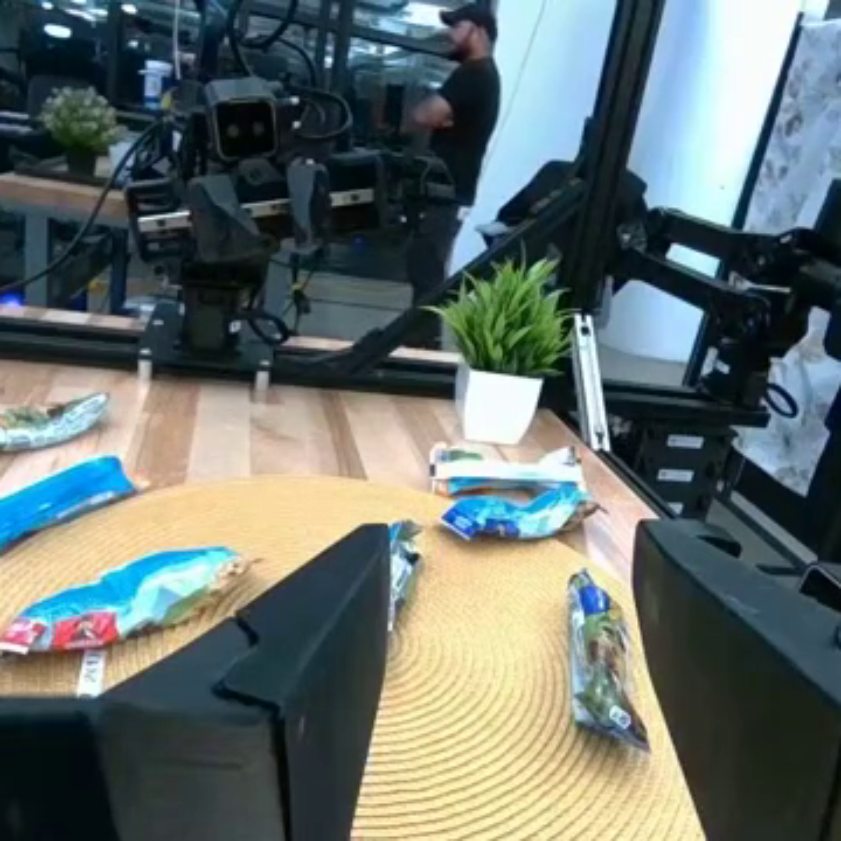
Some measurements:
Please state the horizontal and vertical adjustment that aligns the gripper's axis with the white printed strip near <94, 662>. It's 169 mm to the left and 157 mm down in the gripper's frame.
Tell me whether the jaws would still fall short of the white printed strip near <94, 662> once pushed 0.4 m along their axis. Nope.
